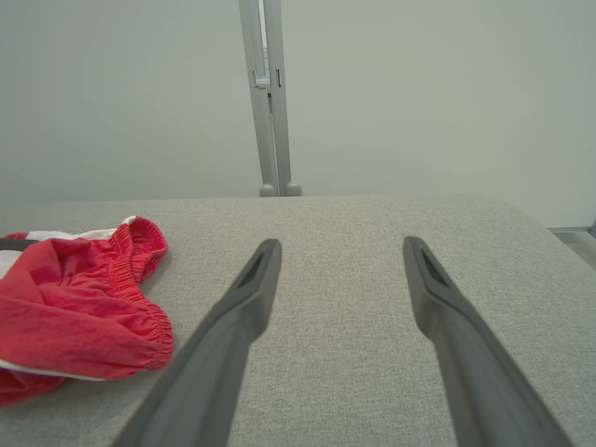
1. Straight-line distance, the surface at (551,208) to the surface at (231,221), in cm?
~83.8 centimeters.
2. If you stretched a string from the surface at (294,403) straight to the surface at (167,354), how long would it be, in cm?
~9.3 centimeters.
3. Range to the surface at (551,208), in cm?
~74.3 centimeters.
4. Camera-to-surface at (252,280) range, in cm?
~9.2 centimeters.
